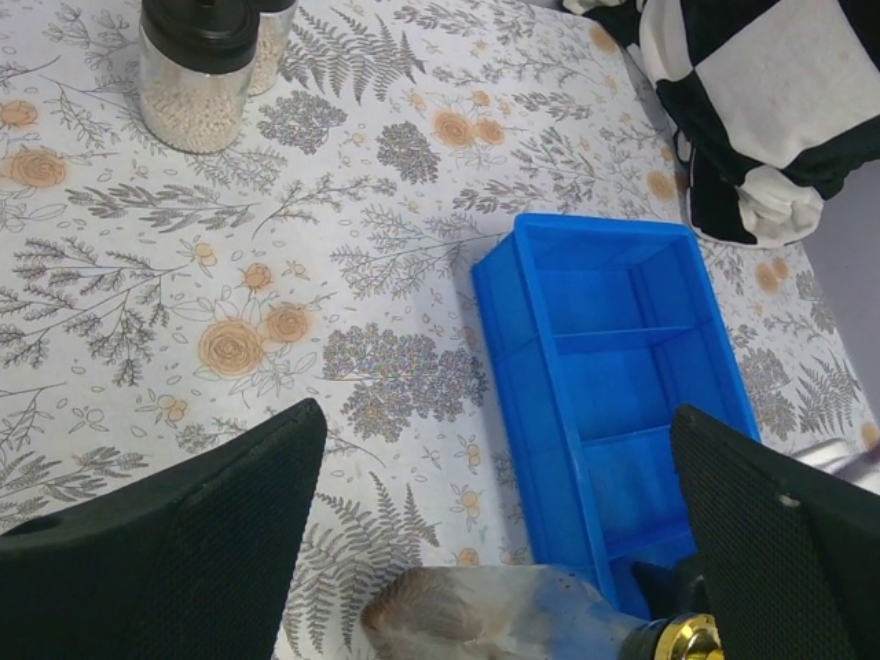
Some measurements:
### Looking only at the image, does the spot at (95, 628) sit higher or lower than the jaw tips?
lower

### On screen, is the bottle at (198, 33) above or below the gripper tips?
above

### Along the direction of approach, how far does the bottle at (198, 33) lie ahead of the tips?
approx. 27 cm

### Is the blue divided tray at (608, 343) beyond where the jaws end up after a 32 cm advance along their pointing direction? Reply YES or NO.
NO

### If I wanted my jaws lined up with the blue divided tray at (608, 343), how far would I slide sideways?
9 cm to the right

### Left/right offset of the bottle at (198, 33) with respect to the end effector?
18 cm to the left

